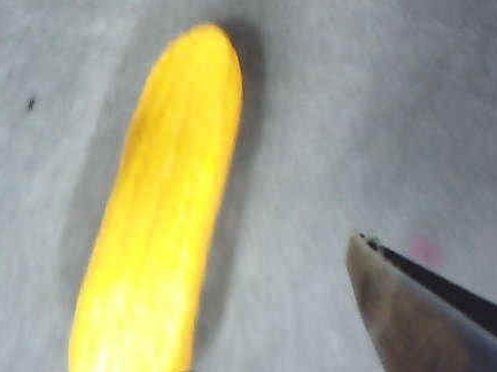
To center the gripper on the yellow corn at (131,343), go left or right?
Left, no doubt.
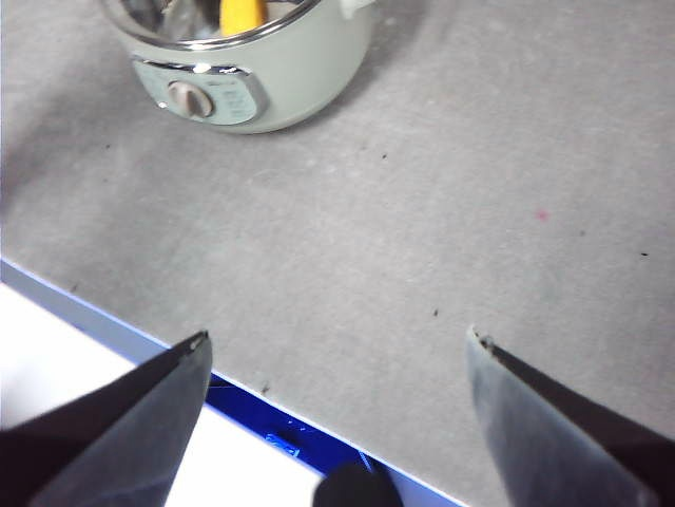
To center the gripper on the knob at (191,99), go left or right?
Left, no doubt.
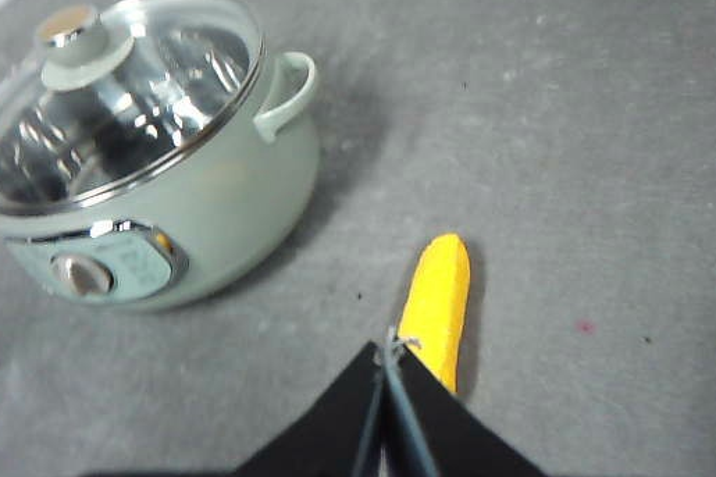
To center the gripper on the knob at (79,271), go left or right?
Left, no doubt.
